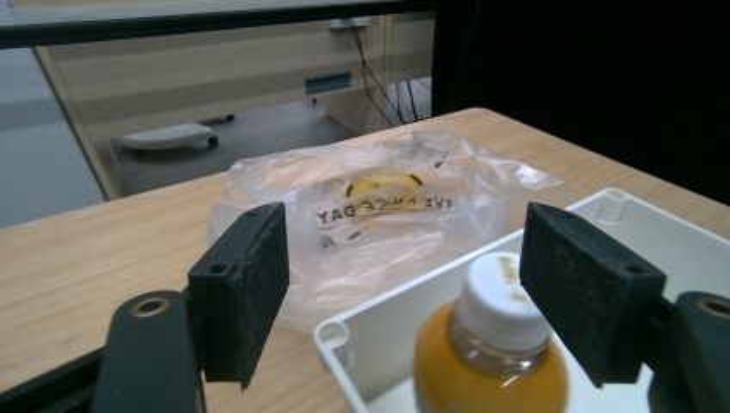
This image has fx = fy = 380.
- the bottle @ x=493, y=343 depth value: 12.3 centimetres
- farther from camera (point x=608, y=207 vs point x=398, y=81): Point x=398, y=81
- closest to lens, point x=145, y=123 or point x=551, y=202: Point x=551, y=202
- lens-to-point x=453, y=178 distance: 42.1 centimetres
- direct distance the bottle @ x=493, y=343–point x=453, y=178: 31.4 centimetres
